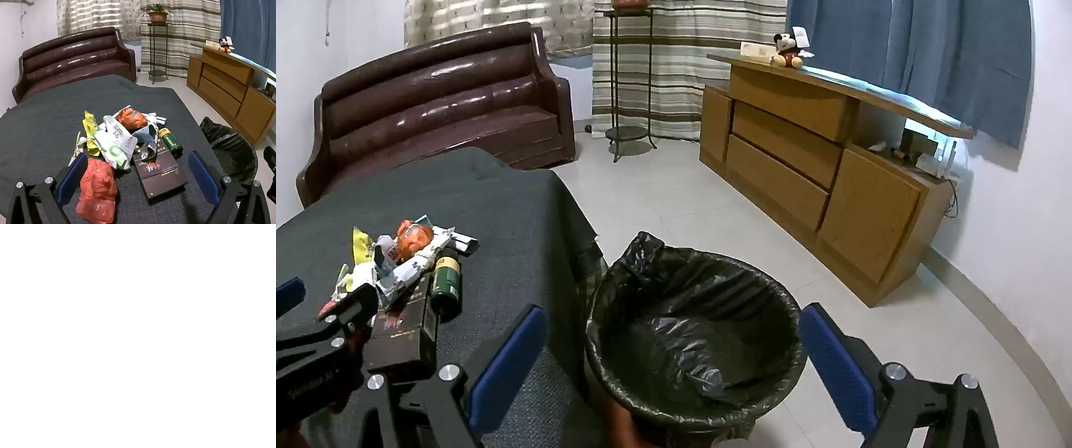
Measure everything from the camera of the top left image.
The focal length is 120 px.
Looking through the camera, the green cylindrical bottle at <171, 142> is about 6.7 inches away.
The table at <35, 124> lies at a distance from the orange wrapper at <133, 119> of about 11.1 inches.
The distance between the lens and the crumpled red plastic bag at <97, 193> is 4.2 inches.
The point at <162, 80> appears at a camera distance of 75.8 inches.
The estimated depth of the table at <35, 124> from the camera is 10.0 inches.
The range from the camera to the orange wrapper at <133, 119> is 8.2 inches.
Along the camera's viewing axis, the point at <155, 190> is 4.6 inches out.
Along the camera's viewing axis, the point at <121, 96> is 13.5 inches out.
